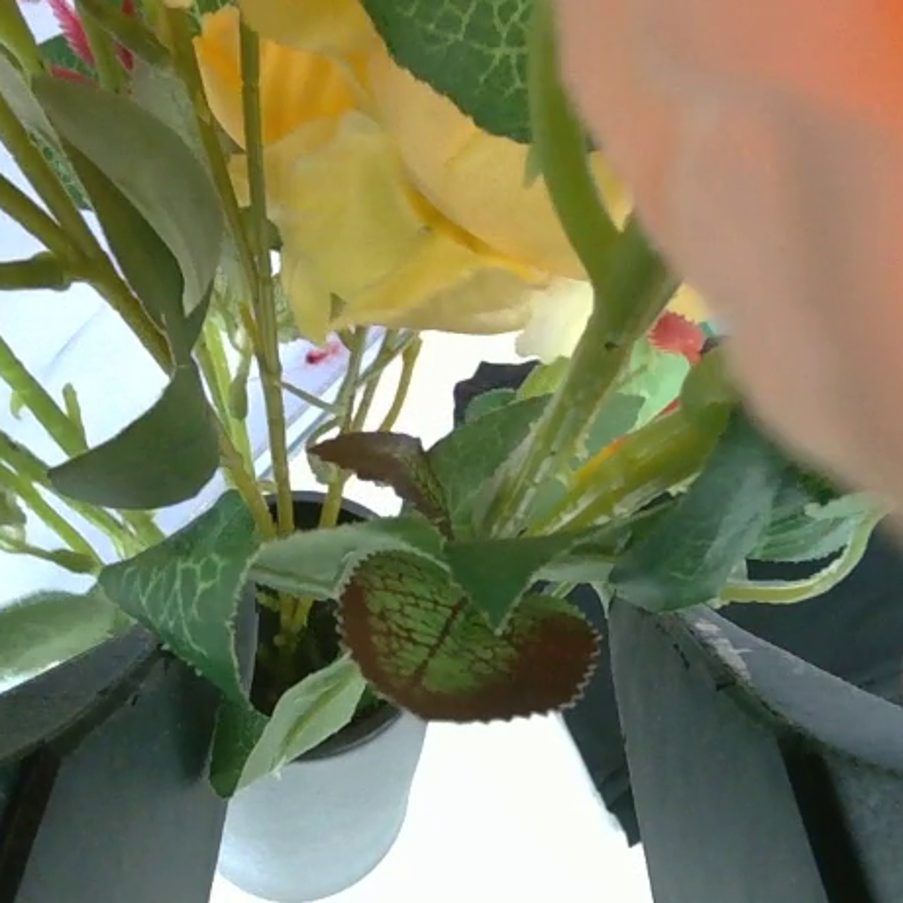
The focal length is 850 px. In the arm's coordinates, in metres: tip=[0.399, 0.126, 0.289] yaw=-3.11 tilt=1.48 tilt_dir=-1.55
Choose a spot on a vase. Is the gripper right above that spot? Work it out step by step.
Vase: at (315, 823)
Going straight down, the gripper lands at: (368, 826)
Error right in the image: about -0.019 m
Error up in the image: about -0.004 m
Image right, in the arm's axes = (cos(yaw), sin(yaw)) = (cos(-3.11), sin(-3.11)) = (-1.000, -0.032)
Image up, in the arm's axes = (-sin(yaw), cos(yaw)) = (0.032, -1.000)
Move = error right * image right + error up * image up = -0.019 * (-1.000, -0.032) + (-0.004) * (0.032, -1.000) = (0.019, 0.005) m
Target = tip + move = (0.399, 0.126) + (0.019, 0.005) = (0.418, 0.131) m
Length of the move = sqrt(0.019^2 + 0.005^2) = 0.01965 m
Lined up (within 0.02 m)? 0.01965 < 0.02, so yes
